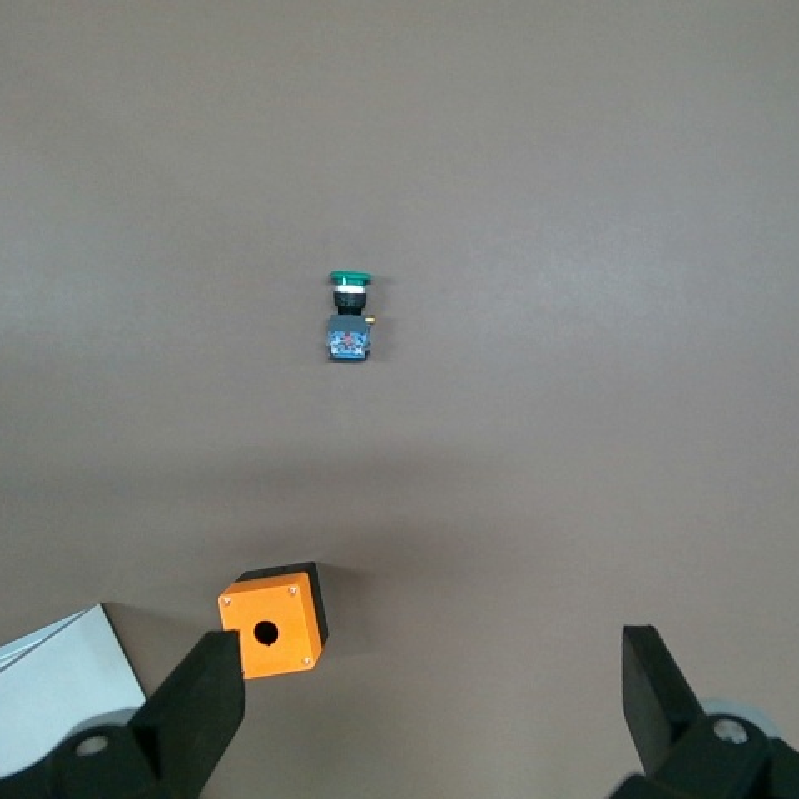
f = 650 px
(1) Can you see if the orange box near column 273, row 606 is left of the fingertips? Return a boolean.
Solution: True
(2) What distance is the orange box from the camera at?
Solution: 55.1 cm
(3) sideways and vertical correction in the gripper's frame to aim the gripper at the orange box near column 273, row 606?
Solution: 15.8 cm to the left, 16.0 cm down
